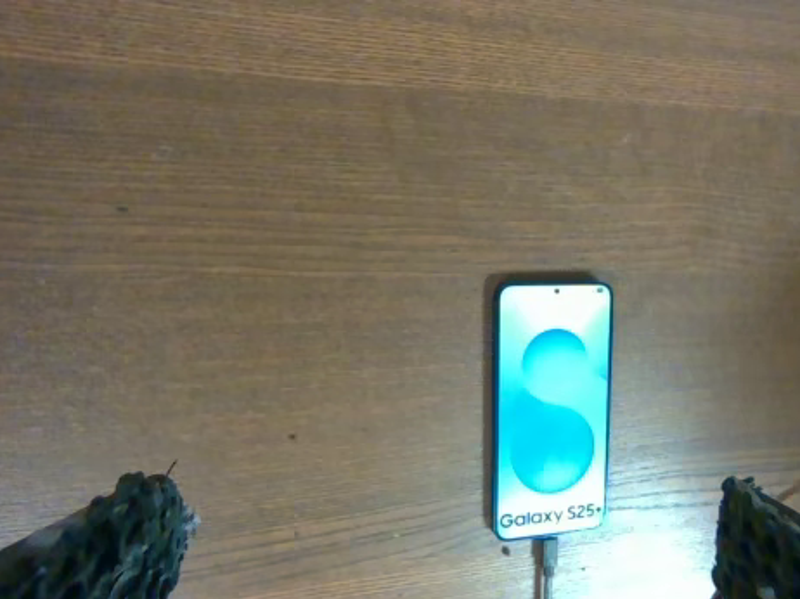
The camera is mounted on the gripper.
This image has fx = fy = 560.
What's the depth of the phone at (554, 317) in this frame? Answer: Around 34 cm
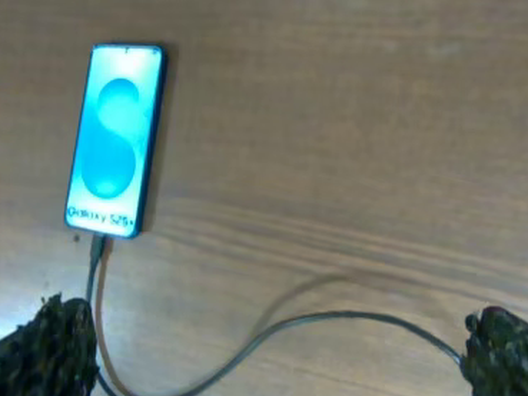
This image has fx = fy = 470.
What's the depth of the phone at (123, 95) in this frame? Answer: Around 39 cm
